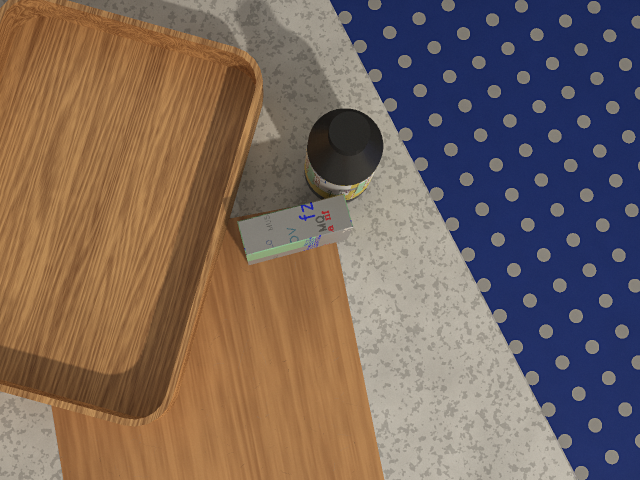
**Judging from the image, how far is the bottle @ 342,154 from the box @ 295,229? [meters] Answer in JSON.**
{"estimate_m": 0.080}

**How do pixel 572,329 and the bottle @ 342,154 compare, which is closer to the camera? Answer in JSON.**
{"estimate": "bottle @ 342,154"}

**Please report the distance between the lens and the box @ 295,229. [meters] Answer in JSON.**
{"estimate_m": 0.754}

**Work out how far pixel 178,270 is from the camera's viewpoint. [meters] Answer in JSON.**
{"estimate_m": 0.813}

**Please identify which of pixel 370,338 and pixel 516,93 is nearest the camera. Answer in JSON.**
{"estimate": "pixel 370,338"}

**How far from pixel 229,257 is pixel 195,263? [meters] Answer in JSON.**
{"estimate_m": 0.029}

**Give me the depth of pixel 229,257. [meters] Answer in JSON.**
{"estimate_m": 0.819}

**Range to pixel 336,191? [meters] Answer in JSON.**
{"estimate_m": 0.774}

